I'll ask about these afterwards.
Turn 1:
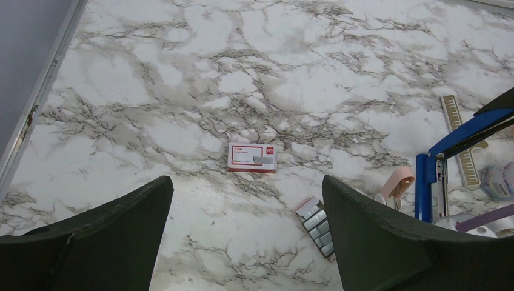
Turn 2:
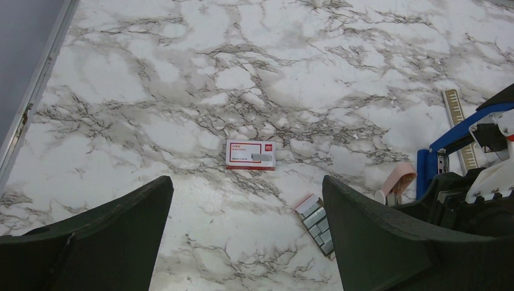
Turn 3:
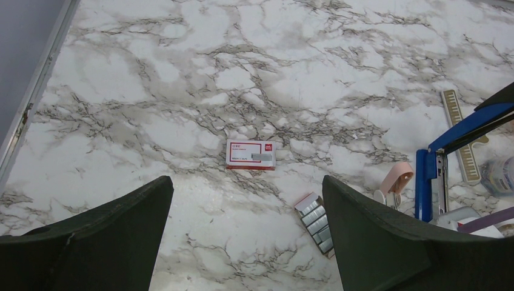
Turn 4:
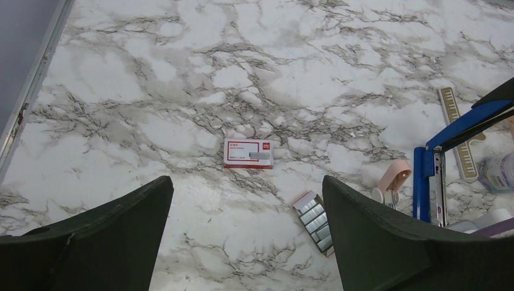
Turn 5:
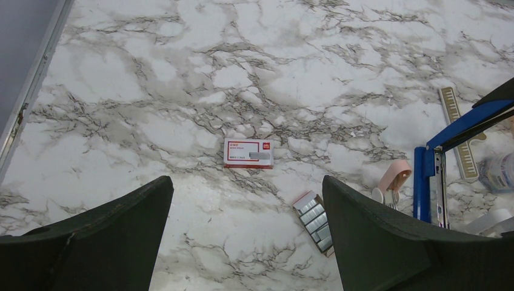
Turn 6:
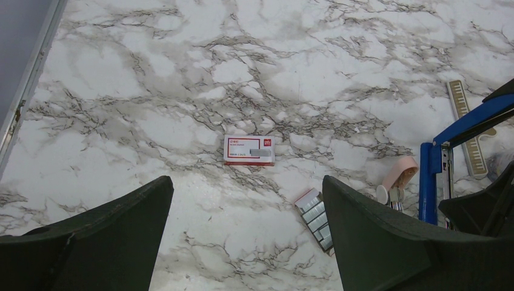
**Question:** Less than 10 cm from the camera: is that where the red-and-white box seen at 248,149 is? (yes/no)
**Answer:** no

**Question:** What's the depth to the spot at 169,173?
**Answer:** 35.1 cm

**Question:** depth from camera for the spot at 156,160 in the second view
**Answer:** 36.3 cm

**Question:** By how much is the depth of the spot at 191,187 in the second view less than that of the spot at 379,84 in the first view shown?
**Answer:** 6.8 cm

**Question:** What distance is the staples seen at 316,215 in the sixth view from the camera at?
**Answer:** 34.7 cm

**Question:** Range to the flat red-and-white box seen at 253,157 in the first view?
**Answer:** 36.4 cm

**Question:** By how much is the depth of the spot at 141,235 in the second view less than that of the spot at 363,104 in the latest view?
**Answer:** 28.2 cm

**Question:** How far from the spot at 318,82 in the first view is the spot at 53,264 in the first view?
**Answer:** 40.6 cm

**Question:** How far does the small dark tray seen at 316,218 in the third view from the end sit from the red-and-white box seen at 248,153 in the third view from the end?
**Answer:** 12.8 cm

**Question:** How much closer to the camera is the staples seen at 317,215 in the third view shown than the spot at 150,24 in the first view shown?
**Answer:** 6.2 cm

